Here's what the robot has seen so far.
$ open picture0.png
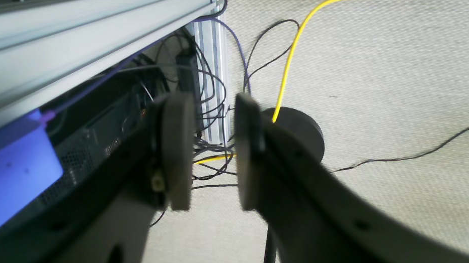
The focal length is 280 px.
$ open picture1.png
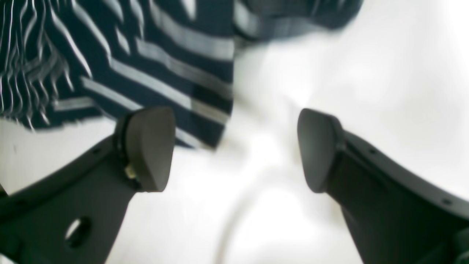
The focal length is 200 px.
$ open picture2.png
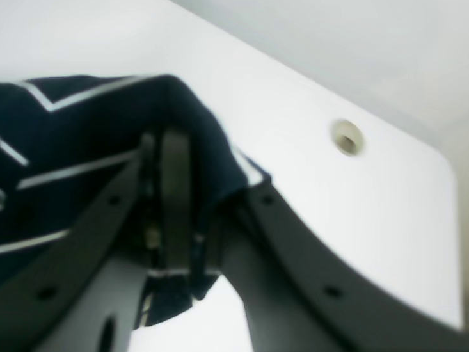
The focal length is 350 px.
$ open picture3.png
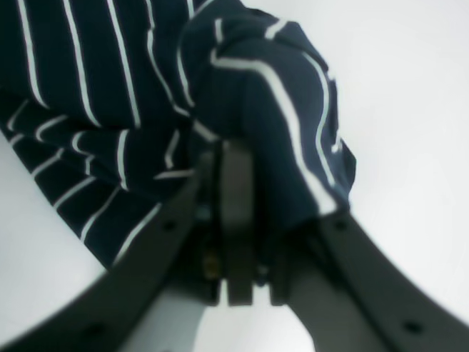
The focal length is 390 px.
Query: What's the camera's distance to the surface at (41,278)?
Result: Estimated at 24.3 centimetres.
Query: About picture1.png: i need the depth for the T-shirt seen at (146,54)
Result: 19.9 centimetres from the camera.
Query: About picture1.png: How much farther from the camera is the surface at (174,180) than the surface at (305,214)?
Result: The surface at (174,180) is farther by 4.4 centimetres.
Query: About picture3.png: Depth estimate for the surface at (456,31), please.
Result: That's 32.2 centimetres.
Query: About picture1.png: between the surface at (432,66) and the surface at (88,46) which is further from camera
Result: the surface at (88,46)
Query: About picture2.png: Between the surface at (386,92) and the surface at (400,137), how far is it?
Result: Best guess: 8.0 centimetres.
